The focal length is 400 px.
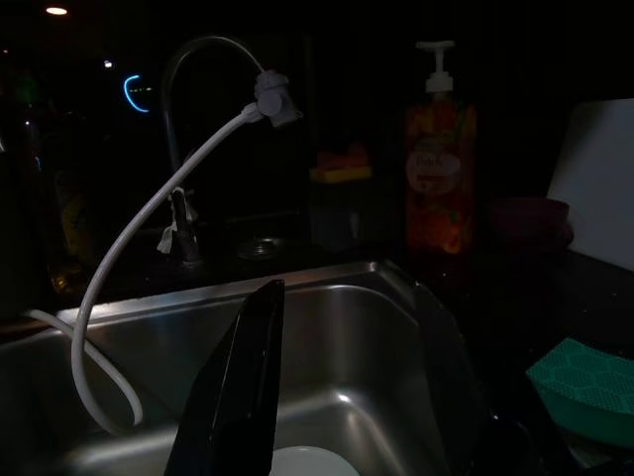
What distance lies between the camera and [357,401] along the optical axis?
0.534m

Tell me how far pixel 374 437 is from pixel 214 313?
253 mm

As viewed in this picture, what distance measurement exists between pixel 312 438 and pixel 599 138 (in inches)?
20.45

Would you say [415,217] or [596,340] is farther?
[415,217]

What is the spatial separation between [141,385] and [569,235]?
0.558 meters

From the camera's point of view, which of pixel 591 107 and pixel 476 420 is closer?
pixel 476 420

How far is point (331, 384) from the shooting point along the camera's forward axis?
55.2 cm

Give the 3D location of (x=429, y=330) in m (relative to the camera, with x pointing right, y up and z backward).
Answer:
(0.027, -0.023, -0.094)

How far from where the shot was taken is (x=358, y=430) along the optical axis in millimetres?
505

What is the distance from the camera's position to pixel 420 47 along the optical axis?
468 mm

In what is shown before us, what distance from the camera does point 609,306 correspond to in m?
0.378

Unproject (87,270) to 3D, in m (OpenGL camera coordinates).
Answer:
(-0.289, -0.046, -0.513)

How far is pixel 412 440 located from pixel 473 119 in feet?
1.263

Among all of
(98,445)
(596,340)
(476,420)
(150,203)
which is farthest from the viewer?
(98,445)

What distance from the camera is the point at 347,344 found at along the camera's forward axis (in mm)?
541

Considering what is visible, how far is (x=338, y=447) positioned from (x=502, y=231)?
13.11 inches

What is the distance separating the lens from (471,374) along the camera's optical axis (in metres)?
0.074

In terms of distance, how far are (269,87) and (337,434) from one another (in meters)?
0.426

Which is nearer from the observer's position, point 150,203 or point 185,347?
point 150,203

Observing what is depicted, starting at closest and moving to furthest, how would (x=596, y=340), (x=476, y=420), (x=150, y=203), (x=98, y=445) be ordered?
1. (x=476, y=420)
2. (x=596, y=340)
3. (x=150, y=203)
4. (x=98, y=445)

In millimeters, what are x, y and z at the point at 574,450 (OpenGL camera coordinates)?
(153, -127, -232)

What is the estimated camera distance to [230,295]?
523 mm

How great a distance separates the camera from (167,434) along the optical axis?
1.711 ft
